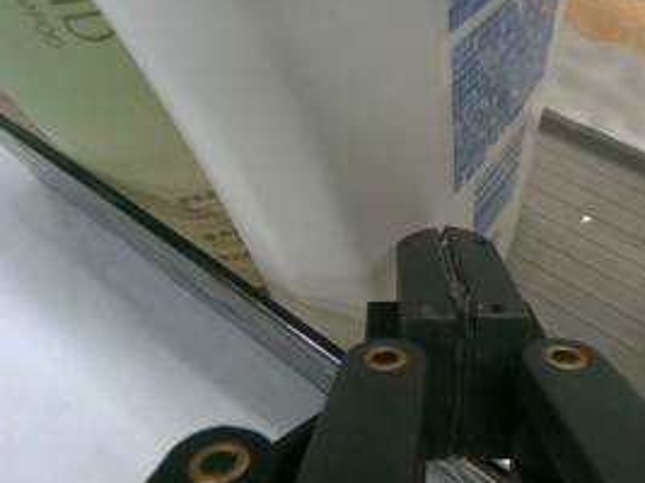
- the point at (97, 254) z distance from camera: 0.22 m
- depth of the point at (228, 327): 0.19 m
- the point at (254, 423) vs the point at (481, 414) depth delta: 0.10 m
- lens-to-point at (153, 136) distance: 0.12 m
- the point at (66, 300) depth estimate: 0.21 m
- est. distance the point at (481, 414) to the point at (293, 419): 0.11 m
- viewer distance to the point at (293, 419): 0.17 m
